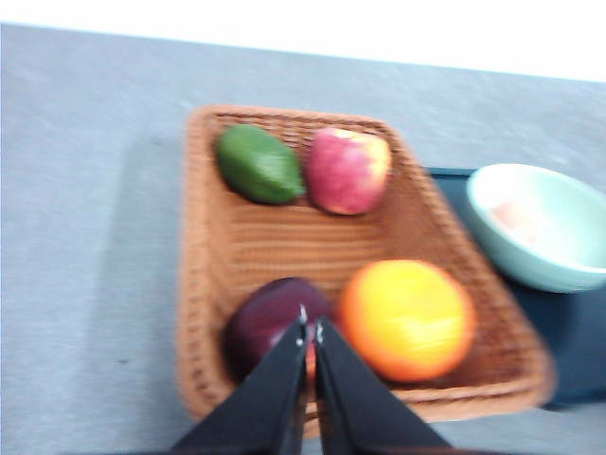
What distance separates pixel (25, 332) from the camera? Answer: 0.270 m
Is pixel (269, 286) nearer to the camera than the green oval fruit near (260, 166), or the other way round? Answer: pixel (269, 286)
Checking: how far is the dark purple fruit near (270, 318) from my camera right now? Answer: 0.224 m
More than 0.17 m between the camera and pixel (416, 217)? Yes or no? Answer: yes
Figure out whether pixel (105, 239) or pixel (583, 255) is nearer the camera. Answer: pixel (105, 239)
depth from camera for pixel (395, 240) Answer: 0.362 m
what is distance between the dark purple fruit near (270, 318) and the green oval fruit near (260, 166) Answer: 0.160 m
